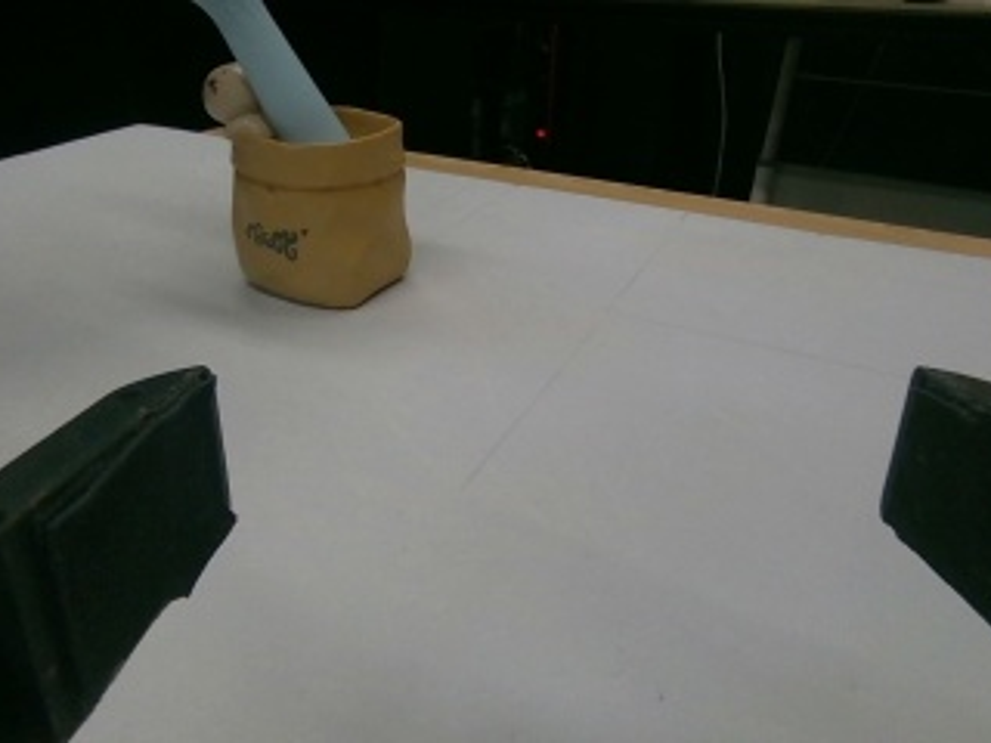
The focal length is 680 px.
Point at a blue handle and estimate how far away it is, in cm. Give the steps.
Location: (267, 78)
Endpoints: (251, 83), (295, 55)
Apparent size = √((295 - 251)² + (83 - 55)²) = 52 px
True size ≈ 2.2 cm
Distance from the camera = focal length × true size / apparent size = 680 × 2.2 / 52 = 28.8 cm
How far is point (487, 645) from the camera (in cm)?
16.6
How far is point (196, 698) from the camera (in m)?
0.15
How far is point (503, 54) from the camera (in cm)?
189.7
